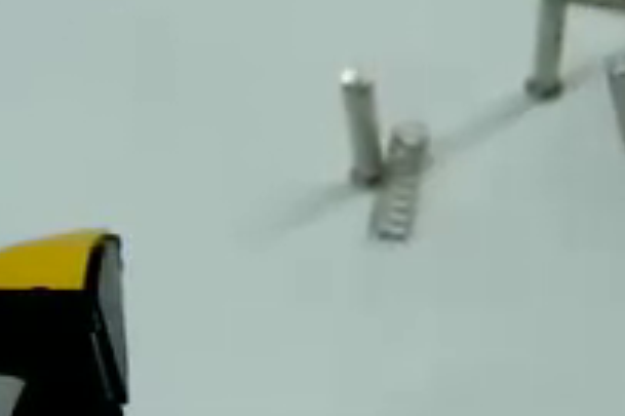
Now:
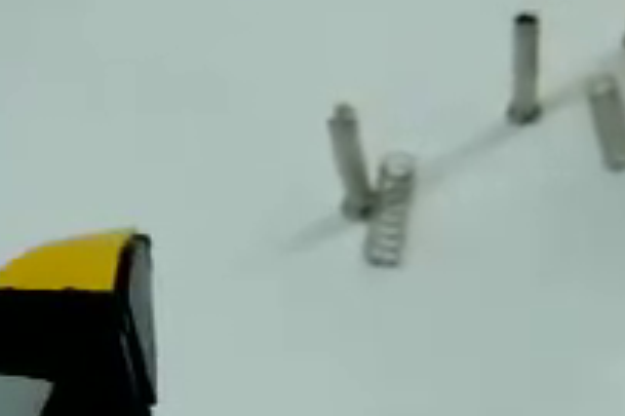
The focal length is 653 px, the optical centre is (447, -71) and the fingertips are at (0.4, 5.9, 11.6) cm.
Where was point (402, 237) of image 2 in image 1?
[412, 210]
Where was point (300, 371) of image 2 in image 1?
[297, 349]
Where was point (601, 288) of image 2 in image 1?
[614, 275]
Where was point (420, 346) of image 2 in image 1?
[424, 327]
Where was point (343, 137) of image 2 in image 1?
[356, 103]
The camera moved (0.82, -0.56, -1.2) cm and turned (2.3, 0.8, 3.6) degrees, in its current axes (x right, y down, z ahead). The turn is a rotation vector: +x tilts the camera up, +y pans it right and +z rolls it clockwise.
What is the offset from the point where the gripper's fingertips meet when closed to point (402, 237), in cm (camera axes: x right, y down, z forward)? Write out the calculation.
In image 1: (412, 210)
Lens distortion: too large to triangulate
Depth ~ 24.9 cm
Right of the camera ~ -1.9 cm
Down from the camera ~ 12.7 cm
Offset = (right, down, depth) - fingertips = (-1.9, 12.7, 24.9) - (0.4, 5.9, 11.6) = (-2.3, 6.8, 13.3) cm
Would the fingertips close on that exact spot? no
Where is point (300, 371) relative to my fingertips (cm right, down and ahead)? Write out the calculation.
In image 1: (297, 349)
Lens distortion: too large to triangulate
Depth ~ 19.4 cm
Right of the camera ~ -5.4 cm
Down from the camera ~ 16.1 cm
Offset = (right, down, depth) - fingertips = (-5.4, 16.1, 19.4) - (0.4, 5.9, 11.6) = (-5.8, 10.2, 7.8) cm
Would the fingertips close on that exact spot? no
